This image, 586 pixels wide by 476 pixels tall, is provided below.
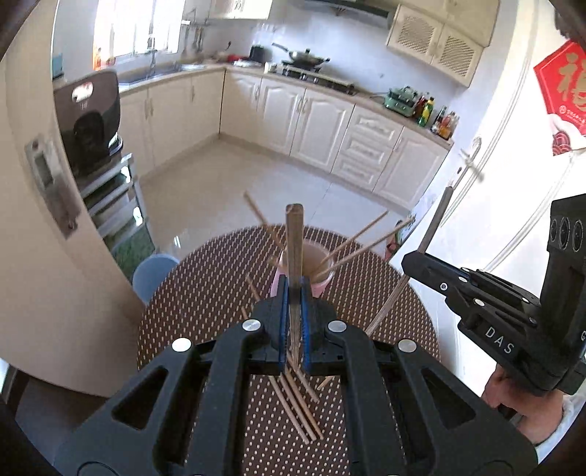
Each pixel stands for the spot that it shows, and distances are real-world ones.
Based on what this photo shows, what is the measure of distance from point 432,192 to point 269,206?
1.142 metres

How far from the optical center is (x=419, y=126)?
4.520 feet

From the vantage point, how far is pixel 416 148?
143.1 centimetres

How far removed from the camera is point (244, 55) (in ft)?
6.152

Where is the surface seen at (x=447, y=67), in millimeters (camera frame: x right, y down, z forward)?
(1173, -1206, 1098)

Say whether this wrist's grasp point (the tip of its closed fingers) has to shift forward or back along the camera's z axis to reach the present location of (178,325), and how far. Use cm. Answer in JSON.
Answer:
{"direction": "forward", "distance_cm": 16.3}

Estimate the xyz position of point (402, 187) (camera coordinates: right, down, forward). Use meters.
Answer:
(0.876, -0.306, 1.673)

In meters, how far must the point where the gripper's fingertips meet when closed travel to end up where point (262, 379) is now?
0.240

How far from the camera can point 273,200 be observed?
1.584 meters

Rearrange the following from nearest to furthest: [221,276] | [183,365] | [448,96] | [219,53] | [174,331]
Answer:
[183,365] → [174,331] → [221,276] → [448,96] → [219,53]

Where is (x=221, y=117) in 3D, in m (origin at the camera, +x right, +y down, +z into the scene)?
(-0.701, -1.036, 1.920)

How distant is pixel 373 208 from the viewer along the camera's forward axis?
1.774m

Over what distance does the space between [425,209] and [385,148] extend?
0.669m

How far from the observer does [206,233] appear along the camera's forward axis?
125.9cm

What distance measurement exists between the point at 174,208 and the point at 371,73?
1.954 meters

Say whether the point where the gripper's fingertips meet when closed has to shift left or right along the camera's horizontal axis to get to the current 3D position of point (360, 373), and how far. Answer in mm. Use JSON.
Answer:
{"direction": "right", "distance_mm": 19}

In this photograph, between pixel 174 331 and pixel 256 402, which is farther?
pixel 174 331

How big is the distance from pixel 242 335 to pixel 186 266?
0.350 m

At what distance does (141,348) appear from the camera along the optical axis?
247mm

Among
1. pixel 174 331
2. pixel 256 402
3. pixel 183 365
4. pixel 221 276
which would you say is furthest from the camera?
pixel 221 276

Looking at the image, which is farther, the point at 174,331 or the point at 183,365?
the point at 174,331

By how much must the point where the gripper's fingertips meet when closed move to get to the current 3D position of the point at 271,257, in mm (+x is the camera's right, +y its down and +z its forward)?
(-45, 27, 299)

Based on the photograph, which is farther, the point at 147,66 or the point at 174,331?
the point at 147,66

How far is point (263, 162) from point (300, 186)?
1.374 feet

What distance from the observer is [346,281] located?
426mm

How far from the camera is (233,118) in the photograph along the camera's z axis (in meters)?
1.884

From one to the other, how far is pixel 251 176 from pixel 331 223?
2.348 ft
